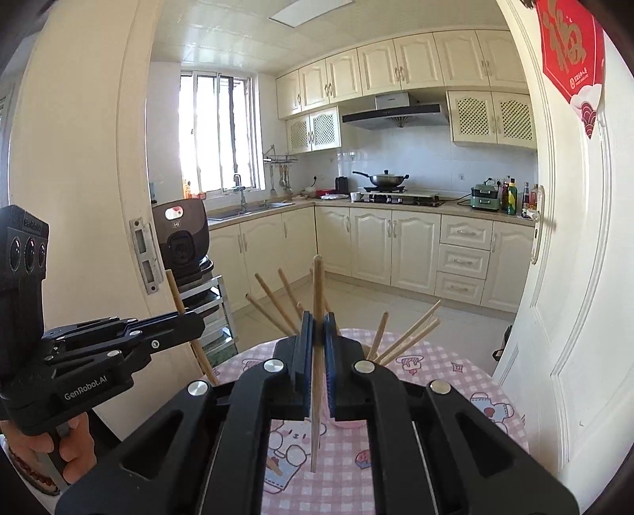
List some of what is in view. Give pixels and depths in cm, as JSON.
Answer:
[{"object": "wok", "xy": [386, 179], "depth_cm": 198.2}]

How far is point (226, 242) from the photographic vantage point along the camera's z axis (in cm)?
162.7

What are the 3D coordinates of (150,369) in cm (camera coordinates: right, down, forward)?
(-33.1, 22.3, 36.6)

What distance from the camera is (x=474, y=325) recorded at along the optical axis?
1421 millimetres

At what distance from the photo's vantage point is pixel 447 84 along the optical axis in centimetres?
128.7

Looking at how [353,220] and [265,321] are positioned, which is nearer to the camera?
[265,321]

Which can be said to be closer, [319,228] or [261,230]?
[261,230]

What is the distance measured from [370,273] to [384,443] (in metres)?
2.14

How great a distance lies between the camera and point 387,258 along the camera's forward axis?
6.482 feet

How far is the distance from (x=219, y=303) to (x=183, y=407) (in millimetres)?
1054

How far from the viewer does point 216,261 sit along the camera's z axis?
159.1 centimetres

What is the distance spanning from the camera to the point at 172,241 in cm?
77.2

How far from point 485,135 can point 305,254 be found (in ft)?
6.22

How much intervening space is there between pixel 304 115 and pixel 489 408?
9.039 ft

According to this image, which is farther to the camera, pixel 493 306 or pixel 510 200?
pixel 493 306

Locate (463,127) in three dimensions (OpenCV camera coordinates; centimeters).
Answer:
(112.3, -99.3, 142.5)

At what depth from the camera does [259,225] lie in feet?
6.03

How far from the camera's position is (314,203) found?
226.5cm
